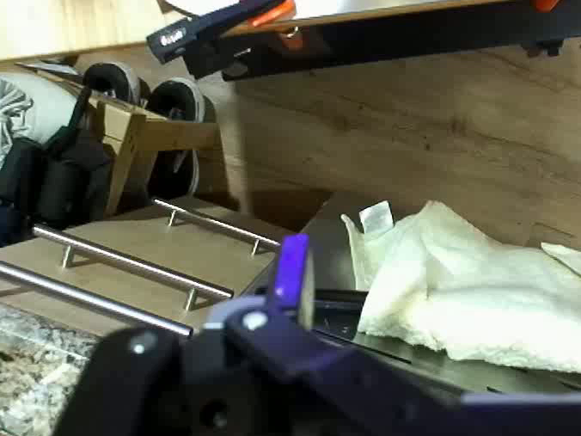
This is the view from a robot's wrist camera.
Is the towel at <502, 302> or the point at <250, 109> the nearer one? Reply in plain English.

The towel at <502, 302> is in front.

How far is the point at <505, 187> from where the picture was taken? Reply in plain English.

Its depth is about 1.25 m.

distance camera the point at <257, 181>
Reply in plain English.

Around 1.33 m.

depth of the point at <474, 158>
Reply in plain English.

It's about 1.25 m away.

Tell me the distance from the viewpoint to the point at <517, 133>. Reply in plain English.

Roughly 1.23 m from the viewpoint.

